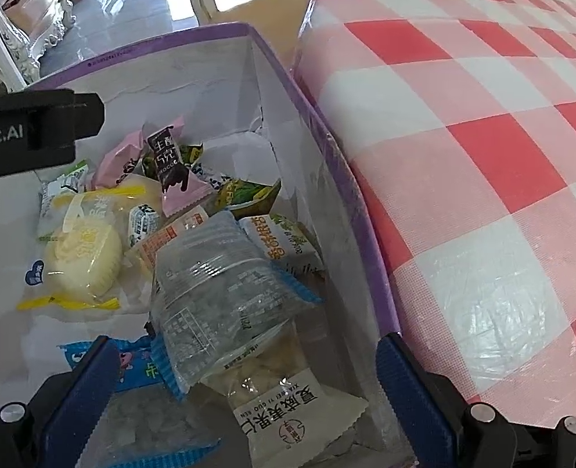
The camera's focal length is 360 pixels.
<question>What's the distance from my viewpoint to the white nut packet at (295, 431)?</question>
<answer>about 16 centimetres</answer>
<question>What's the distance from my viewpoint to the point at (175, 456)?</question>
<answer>about 16 centimetres</answer>
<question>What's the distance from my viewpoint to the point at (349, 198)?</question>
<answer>about 16 centimetres</answer>
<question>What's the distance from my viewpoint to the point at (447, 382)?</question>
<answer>about 9 centimetres</answer>
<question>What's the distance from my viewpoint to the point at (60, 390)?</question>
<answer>about 7 centimetres</answer>
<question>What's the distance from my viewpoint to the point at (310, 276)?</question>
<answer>about 23 centimetres</answer>
